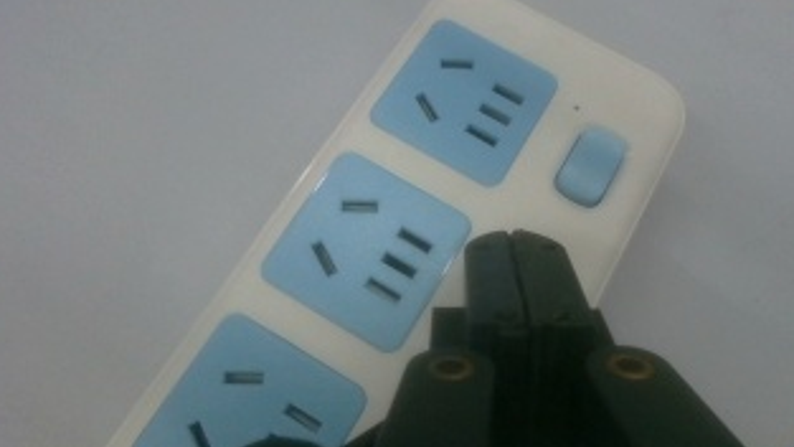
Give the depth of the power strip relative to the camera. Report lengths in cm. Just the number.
13.1
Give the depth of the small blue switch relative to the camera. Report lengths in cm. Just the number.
12.8
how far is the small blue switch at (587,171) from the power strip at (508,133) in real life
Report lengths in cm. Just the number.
2.0
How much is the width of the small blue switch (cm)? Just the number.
1.1
